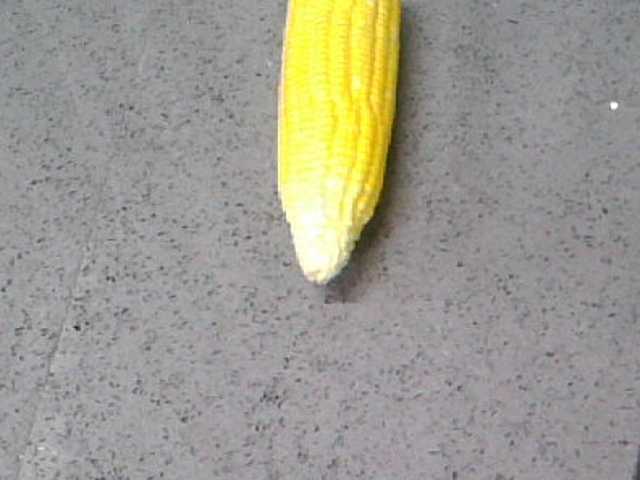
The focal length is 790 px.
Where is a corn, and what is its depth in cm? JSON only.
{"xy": [340, 71], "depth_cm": 32.1}
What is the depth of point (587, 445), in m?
0.28
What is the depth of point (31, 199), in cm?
34.5
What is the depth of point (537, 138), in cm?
35.8
